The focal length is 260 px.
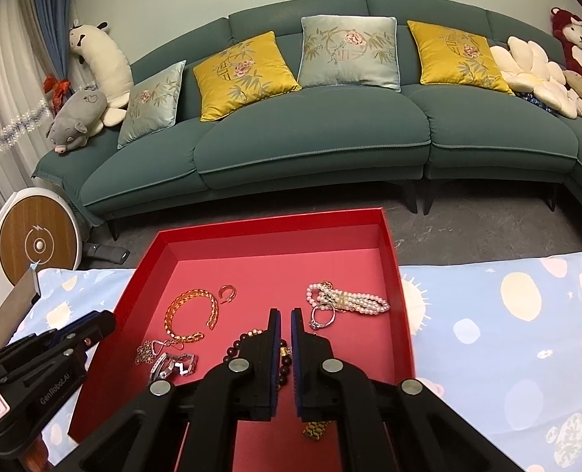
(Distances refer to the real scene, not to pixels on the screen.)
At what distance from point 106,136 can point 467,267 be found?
1.553 metres

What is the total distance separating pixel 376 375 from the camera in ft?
0.509

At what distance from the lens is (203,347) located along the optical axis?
0.201 meters

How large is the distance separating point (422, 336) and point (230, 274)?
0.193 metres

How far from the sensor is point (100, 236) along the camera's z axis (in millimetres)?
1252

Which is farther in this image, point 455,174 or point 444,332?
point 455,174

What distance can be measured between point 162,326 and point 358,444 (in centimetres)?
23.6

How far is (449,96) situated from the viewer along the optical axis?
24.44 inches

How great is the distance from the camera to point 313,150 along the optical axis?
2.149ft

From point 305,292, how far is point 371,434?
0.179 metres

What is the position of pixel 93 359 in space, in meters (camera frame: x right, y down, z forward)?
(-0.167, 0.102, 0.149)

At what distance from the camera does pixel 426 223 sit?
2.597 ft

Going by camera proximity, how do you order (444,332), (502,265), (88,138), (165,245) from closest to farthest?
1. (444,332)
2. (502,265)
3. (165,245)
4. (88,138)

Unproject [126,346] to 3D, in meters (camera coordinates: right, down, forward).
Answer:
(-0.157, 0.105, 0.191)

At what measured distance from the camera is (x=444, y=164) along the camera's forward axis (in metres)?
0.626

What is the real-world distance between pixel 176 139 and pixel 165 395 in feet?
3.151

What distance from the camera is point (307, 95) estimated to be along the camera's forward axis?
0.816 meters

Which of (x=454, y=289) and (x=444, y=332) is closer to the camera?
(x=444, y=332)

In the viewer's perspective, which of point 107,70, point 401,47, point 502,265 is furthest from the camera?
point 107,70

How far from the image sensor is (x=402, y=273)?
21.6 cm

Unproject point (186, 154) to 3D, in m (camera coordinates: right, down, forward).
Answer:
(-0.336, -0.270, 0.754)

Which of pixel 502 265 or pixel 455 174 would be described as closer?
pixel 502 265

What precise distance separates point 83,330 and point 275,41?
1.267m
